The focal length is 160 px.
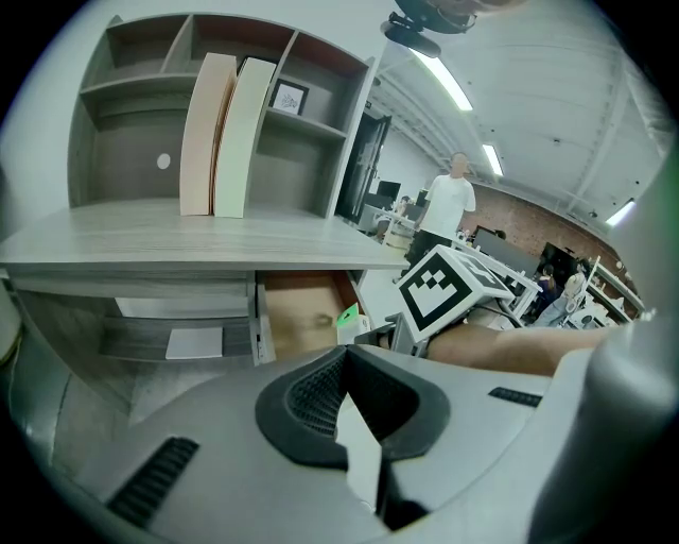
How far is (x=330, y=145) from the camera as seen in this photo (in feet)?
1.640

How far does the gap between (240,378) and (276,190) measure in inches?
23.93

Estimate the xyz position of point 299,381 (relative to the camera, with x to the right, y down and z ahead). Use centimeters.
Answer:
(-1.9, 5.1, 6.5)

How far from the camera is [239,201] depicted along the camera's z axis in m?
0.291

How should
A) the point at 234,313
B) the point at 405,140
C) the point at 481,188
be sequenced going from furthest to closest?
the point at 481,188, the point at 405,140, the point at 234,313

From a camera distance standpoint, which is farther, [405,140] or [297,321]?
[405,140]

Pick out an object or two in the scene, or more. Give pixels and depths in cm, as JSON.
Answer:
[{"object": "box", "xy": [349, 318], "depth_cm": 28.2}, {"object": "drawer", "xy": [298, 313], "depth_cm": 31.6}]

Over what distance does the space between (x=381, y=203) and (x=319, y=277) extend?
292.2cm

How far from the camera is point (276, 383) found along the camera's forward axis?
6.2cm

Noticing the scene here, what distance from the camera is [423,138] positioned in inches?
109.95

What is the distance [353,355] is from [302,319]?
0.238m

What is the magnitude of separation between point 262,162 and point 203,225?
1.232 feet

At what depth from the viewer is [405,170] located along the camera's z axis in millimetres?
3286

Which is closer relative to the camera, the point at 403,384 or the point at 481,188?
the point at 403,384

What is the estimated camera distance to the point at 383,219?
3.420 meters

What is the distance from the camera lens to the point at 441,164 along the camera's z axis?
341.6cm

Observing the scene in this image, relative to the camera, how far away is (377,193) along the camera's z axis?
3.044 m

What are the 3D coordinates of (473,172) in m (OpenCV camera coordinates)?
(3.643, -2.740, 3.216)
